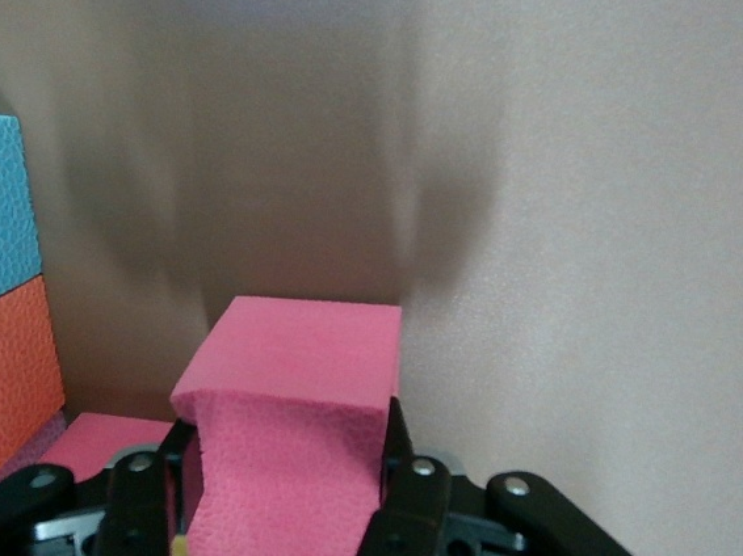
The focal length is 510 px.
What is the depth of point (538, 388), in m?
0.18
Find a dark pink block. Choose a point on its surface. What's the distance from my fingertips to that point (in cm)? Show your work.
Where the fingertips would meet: pixel (295, 439), depth ≈ 16.4 cm
Dark pink block: pixel (286, 388), depth ≈ 12.9 cm
Ahead = object depth − fingertip depth = 12.9 − 16.4 = -3.5 cm
Right of the fingertips ≈ 0.0 cm
Down from the fingertips ≈ -2.6 cm
Distance = √(ahead² + right² + down²) = √((-3.5)² + 0.0² + (-2.6)²) = 4.4 cm
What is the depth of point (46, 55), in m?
0.17
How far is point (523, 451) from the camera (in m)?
0.19
